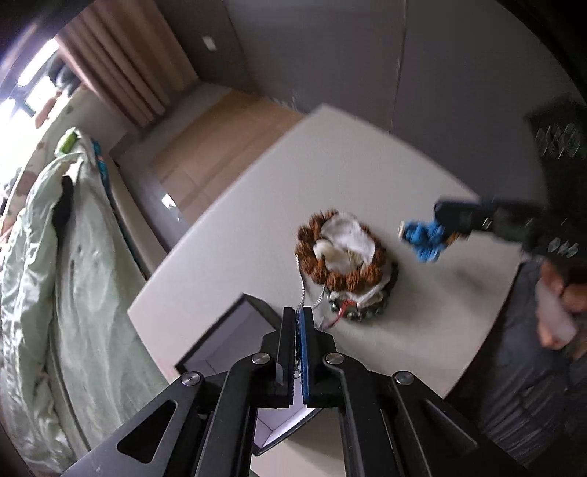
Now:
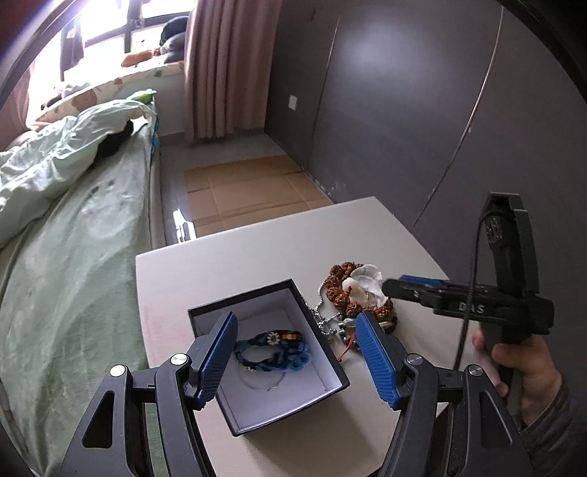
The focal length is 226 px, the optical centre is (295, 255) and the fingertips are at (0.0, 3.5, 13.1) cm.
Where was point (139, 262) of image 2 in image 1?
[132, 315]
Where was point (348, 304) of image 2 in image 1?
[327, 279]
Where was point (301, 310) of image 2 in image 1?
[266, 318]
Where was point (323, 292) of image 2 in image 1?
[300, 264]
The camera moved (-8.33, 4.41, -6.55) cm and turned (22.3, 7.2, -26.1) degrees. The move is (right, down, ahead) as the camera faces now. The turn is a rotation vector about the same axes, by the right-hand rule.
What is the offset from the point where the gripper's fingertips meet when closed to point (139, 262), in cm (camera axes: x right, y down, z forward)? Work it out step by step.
Same point in image 1: (132, 315)
Lens distortion: too large to triangulate
Estimated depth ≈ 25.5 cm
Right of the camera ≈ -21.1 cm
Down from the camera ≈ 1.0 cm
From the fingertips = (right, down, depth) - fingertips = (-21.1, 1.0, 25.5) - (0.0, 3.5, 13.1) = (-21.1, -2.5, 12.4) cm
Between the fingers? no
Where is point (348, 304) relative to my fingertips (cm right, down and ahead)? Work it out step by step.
Same point in image 1: (327, 279)
Lens distortion: small
Without the rotation = (327, 279) rotated by (-22.3, -7.2, 26.1) degrees = (264, 380)
Shift in x = 264 - 348 = -84 px
Pixels from centre = 264 - 295 = -31 px
Depth = (focal length × move right - pixels from centre × move ahead) / shift = (226 × (-8.33) - (-31) × (-6.55)) / (-84) = (-1882.58 - 203.05) / (-84) = -2085.63 / (-84) = 24.8 cm
Right of the camera ≈ 6.1 cm
Down from the camera ≈ 5.6 cm
From the fingertips = (right, down, depth) - fingertips = (6.1, 5.6, 24.8) - (0.0, 3.5, 13.1) = (6.1, 2.1, 11.7) cm
Between the fingers? no
